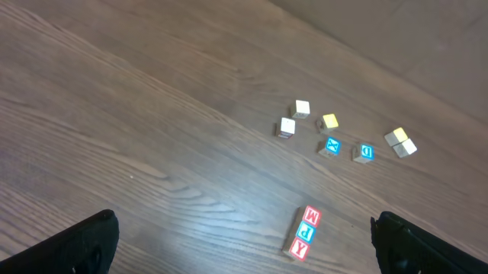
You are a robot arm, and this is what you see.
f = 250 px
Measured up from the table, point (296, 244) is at 29 millimeters.
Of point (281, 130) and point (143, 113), point (281, 130) is higher.
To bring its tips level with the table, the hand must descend 354 millimeters.
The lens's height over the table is 452 millimeters.
